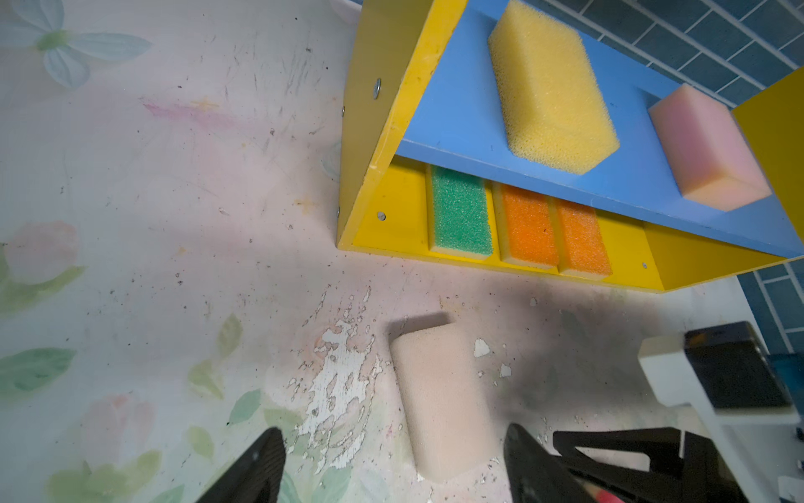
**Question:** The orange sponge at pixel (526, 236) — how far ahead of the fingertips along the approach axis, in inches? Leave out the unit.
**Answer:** 10

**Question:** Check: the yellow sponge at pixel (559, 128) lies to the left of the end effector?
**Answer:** no

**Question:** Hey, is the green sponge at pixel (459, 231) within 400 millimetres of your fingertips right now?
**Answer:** yes

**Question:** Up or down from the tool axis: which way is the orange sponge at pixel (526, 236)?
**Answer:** down

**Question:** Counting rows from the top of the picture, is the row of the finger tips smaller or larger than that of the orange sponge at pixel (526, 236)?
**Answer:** larger

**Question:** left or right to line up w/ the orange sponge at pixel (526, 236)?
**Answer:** right

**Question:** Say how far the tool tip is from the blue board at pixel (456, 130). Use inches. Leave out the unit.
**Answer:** 6

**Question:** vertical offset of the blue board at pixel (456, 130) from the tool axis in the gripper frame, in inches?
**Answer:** 3 up

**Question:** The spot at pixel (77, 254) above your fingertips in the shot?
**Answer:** yes

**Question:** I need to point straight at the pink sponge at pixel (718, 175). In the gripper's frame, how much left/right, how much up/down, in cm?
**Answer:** 27 right, then 5 up

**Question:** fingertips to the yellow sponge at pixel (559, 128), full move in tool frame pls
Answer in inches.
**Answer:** 4 right, then 3 up, then 5 forward

